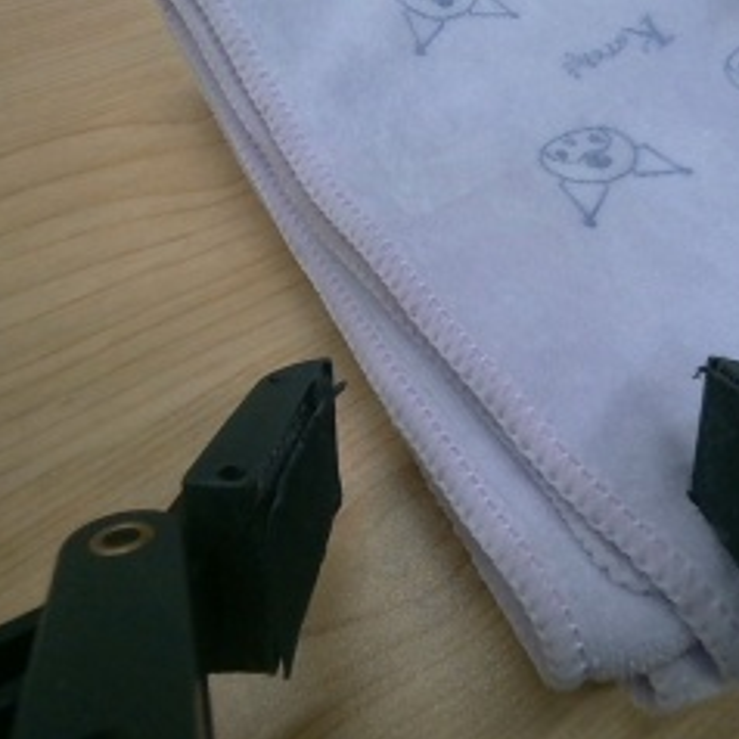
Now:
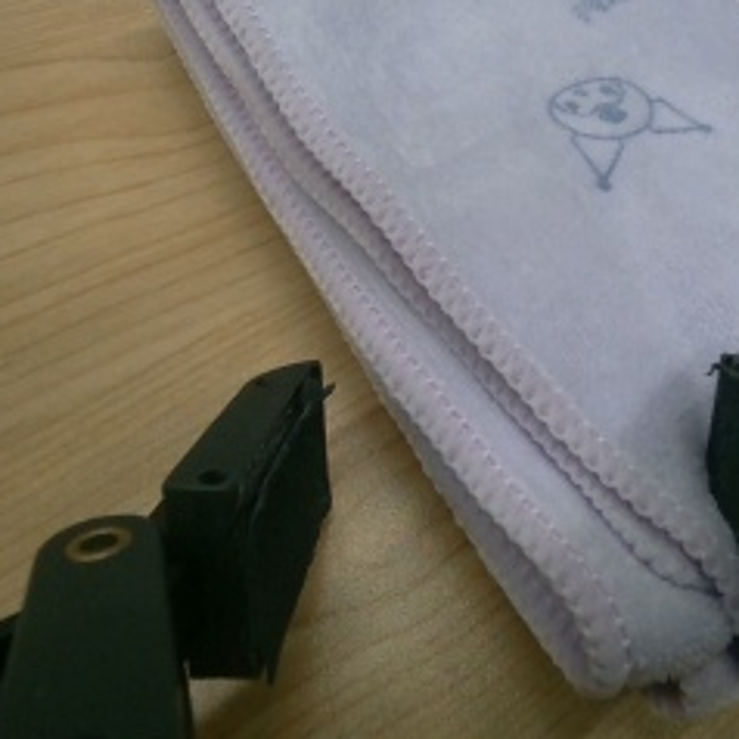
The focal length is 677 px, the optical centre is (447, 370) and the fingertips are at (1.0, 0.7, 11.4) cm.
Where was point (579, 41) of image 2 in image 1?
[569, 95]
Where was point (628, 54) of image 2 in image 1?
[616, 105]
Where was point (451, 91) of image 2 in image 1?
[450, 146]
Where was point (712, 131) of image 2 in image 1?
[692, 173]
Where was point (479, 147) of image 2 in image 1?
[473, 195]
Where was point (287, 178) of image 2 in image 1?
[308, 230]
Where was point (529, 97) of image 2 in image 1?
[521, 148]
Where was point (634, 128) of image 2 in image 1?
[619, 172]
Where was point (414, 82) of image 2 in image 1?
[416, 139]
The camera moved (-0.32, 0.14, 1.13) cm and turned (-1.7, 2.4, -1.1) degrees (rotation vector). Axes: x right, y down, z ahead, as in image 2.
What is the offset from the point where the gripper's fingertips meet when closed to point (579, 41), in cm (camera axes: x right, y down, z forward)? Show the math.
Same point in image 1: (569, 95)
Lens distortion: small
Corrected for the turn = (569, 95) rotated by (1.7, -2.4, 1.1) degrees = (547, 75)
Parallax in y = 75 − 41 = 34 px
Pixels from centre = 75 − 370 = -295 px
Depth = (focal length × move down − pixels from centre × move ahead) ÷ parallax = (677 × 0.14 − (-295) × 1.13) ÷ 34 = (94.78 − (-333.35)) ÷ 34 = 428.13 ÷ 34 = 12.6 cm
Right of the camera = (x − centre x) × depth ÷ focal length = (579 − 447) × 12.6 ÷ 677 = 2.5 cm
Down from the camera = (y − centre y) × depth ÷ focal length = (41 − 370) × 12.6 ÷ 677 = -6.1 cm
From the fingertips = (right, down, depth) − fingertips = (2.5, -6.1, 12.6) − (1.0, 0.7, 11.4) = (1.5, -6.8, 1.2) cm
Between the fingers? no
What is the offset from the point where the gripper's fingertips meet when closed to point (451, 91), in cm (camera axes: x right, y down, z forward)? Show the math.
Same point in image 1: (450, 146)
Lens distortion: small
Corrected for the turn = (450, 146) rotated by (1.7, -2.4, 1.1) degrees = (426, 123)
Parallax in y = 123 − 91 = 32 px
Pixels from centre = 123 − 370 = -247 px
Depth = (focal length × move down − pixels from centre × move ahead) ÷ parallax = (677 × 0.14 − (-247) × 1.13) ÷ 32 = (94.78 − (-279.11)) ÷ 32 = 373.89 ÷ 32 = 11.7 cm
Right of the camera = (x − centre x) × depth ÷ focal length = (451 − 447) × 11.7 ÷ 677 = 0.1 cm
Down from the camera = (y − centre y) × depth ÷ focal length = (91 − 370) × 11.7 ÷ 677 = -4.8 cm
From the fingertips = (right, down, depth) − fingertips = (0.1, -4.8, 11.7) − (1.0, 0.7, 11.4) = (-0.9, -5.5, 0.3) cm
Between the fingers? no
